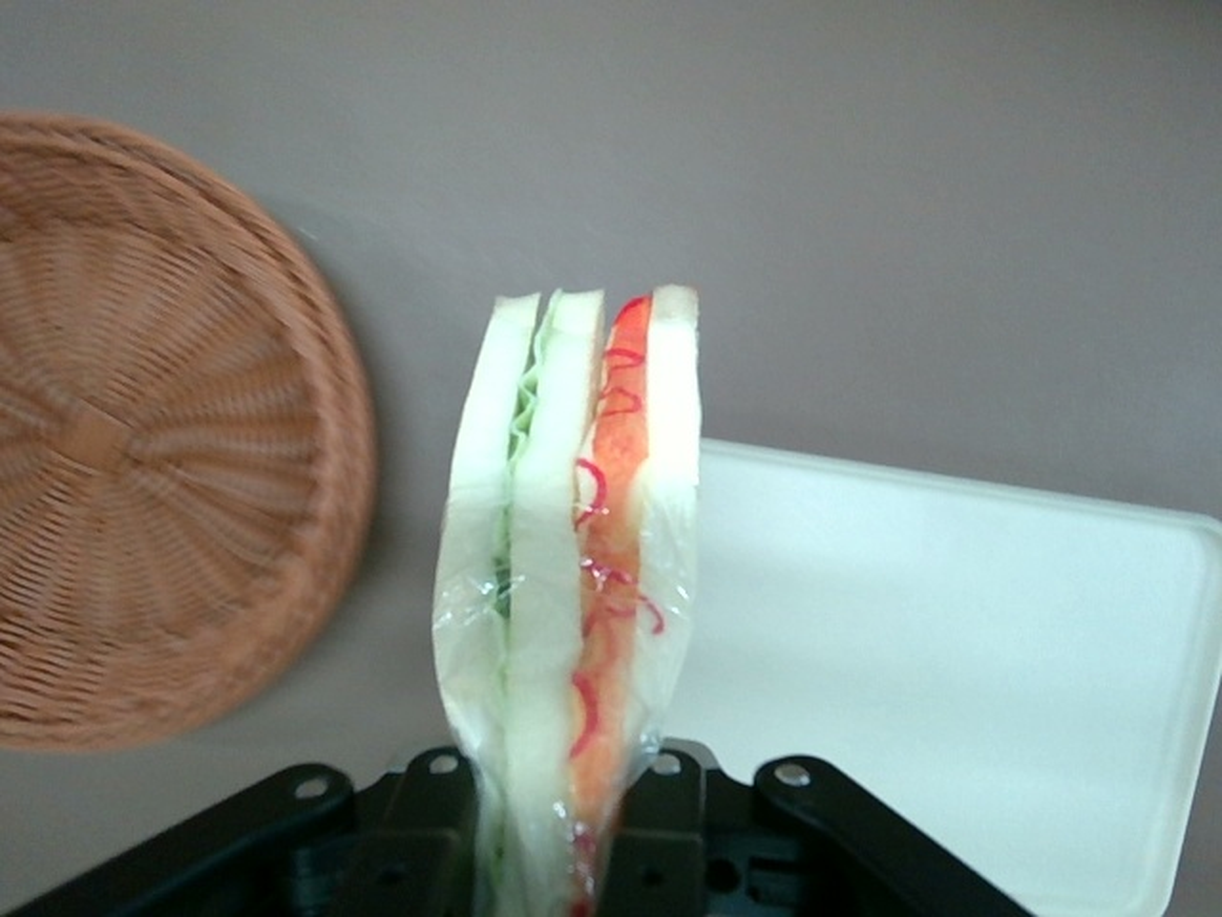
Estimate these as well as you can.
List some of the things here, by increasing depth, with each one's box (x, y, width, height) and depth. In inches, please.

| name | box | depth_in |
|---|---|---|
| brown wicker basket | [0, 115, 374, 636] | 14.9 |
| white plastic tray | [666, 441, 556, 476] | 17.3 |

